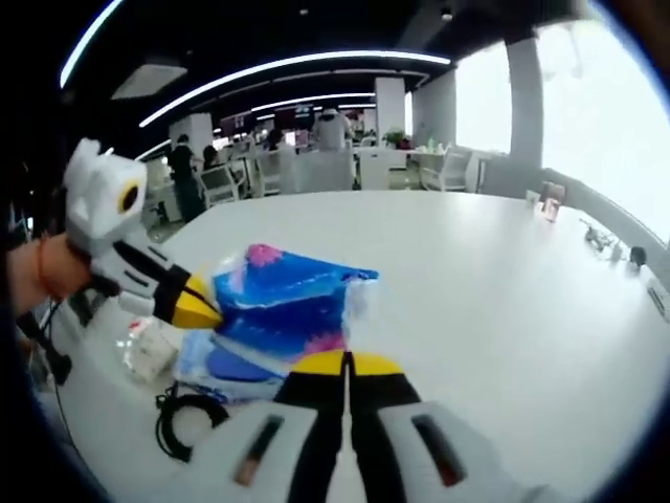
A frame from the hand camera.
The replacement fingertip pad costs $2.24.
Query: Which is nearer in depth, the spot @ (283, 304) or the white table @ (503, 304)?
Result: spot @ (283, 304)
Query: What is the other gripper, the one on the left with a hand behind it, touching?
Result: a blue and pink plastic package
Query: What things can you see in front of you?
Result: white table, plastic packages, black cable, another gripper, chairs, people, windows
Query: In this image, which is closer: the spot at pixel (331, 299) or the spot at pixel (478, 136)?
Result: spot at pixel (331, 299)
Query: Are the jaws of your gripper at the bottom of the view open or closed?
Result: My gripper's jaws are closed.
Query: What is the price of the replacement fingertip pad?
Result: $2.24
